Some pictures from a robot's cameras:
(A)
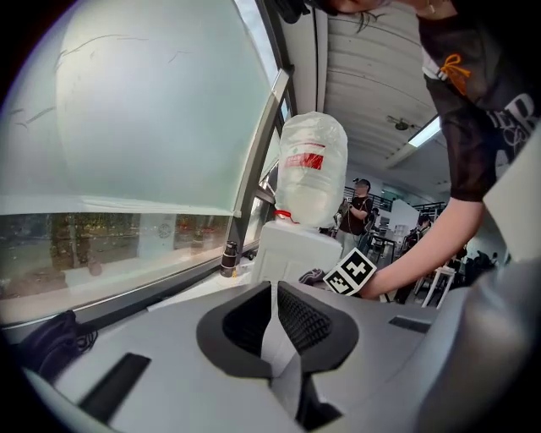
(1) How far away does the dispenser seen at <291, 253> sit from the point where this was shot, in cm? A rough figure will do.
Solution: 41
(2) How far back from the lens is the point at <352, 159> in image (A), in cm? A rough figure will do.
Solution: 266
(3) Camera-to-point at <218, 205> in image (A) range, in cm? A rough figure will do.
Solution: 82
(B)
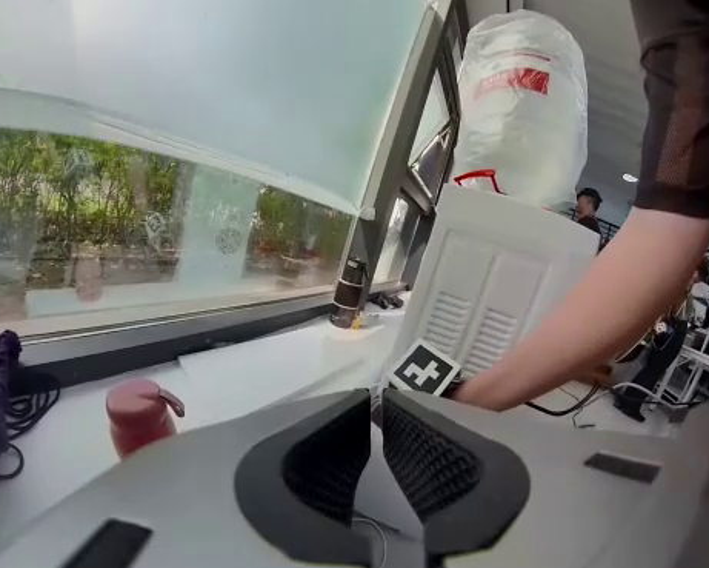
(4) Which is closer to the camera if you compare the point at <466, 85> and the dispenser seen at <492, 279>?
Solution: dispenser seen at <492, 279>
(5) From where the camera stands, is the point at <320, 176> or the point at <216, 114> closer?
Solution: point at <216, 114>
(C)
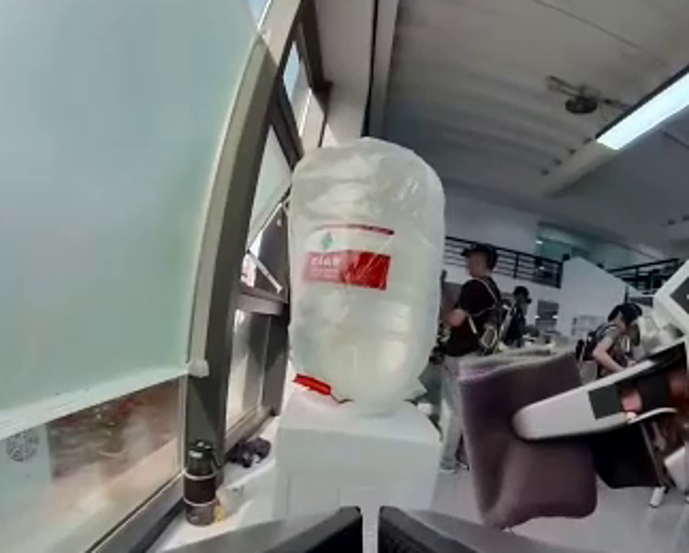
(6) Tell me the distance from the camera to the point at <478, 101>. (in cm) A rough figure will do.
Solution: 240
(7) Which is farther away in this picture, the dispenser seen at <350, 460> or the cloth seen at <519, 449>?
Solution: dispenser
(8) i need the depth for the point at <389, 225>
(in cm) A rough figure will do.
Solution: 53
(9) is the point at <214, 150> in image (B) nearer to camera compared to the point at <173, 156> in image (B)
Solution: no
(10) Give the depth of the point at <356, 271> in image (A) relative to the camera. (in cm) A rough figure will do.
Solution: 21
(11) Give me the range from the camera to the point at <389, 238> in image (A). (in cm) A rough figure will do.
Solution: 296
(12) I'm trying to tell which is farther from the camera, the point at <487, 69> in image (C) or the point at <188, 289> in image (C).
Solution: point at <487, 69> in image (C)
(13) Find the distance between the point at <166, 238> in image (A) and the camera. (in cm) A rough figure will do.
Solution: 56
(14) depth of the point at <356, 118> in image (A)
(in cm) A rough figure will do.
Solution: 168
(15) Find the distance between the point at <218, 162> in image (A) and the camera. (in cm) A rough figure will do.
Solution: 70
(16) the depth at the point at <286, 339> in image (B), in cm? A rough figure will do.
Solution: 62
